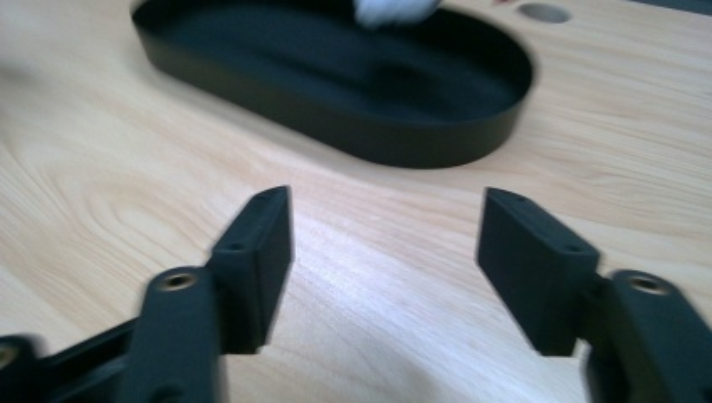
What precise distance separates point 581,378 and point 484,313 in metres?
0.038

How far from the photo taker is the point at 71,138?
206 mm

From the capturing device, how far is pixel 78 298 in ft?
0.464

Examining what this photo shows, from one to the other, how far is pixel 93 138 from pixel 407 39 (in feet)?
0.758

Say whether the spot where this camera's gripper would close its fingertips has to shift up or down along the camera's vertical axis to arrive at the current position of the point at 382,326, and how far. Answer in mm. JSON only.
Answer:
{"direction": "down", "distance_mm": 41}

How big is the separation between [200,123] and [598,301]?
215 millimetres

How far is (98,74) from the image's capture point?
0.825ft

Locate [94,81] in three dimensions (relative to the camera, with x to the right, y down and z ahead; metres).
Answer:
(-0.177, -0.081, 0.246)

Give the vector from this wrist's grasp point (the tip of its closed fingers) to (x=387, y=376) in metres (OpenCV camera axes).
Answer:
(0.002, 0.054, 0.013)

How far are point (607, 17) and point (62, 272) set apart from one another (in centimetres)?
46.0

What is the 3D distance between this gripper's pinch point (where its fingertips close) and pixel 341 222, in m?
0.061

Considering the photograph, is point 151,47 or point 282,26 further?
point 282,26

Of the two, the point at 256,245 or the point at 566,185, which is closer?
the point at 256,245

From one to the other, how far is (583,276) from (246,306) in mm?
66

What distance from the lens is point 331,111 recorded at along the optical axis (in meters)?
0.188

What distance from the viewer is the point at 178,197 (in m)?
0.179

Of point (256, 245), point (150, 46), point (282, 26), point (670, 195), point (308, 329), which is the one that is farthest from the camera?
point (282, 26)

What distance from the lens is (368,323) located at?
139mm

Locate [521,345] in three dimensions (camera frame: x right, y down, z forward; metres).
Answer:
(0.062, 0.053, 0.135)

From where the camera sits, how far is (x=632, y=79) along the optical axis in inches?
10.62

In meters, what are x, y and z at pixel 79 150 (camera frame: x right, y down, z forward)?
(-0.152, -0.028, 0.199)

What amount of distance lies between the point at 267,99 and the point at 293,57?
0.255ft

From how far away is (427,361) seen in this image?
0.130 meters

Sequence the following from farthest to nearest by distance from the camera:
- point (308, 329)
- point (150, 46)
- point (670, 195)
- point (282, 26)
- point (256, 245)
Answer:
point (282, 26)
point (150, 46)
point (670, 195)
point (308, 329)
point (256, 245)

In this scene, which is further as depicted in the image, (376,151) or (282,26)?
(282,26)

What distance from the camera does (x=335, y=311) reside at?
14.1 centimetres

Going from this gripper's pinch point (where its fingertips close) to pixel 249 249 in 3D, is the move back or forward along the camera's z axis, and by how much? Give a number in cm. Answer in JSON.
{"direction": "back", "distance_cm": 4.2}
